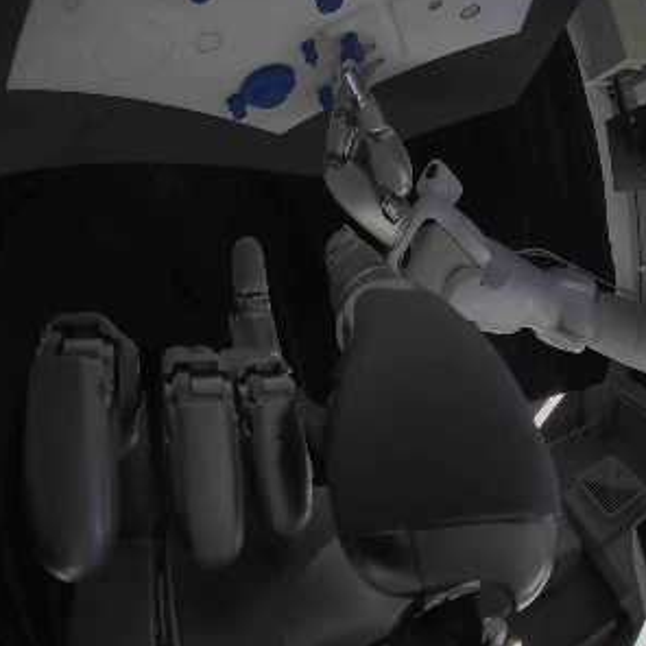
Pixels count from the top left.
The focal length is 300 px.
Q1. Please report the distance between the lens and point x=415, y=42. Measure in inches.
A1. 10.6 inches

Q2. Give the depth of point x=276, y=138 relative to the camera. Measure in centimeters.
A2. 46.3 centimeters

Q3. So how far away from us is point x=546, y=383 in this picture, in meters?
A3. 1.169 meters

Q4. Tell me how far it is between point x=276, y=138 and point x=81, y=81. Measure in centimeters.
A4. 34.2 centimeters

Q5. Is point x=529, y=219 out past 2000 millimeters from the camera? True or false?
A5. false

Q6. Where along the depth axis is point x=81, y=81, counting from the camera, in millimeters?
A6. 156 millimeters

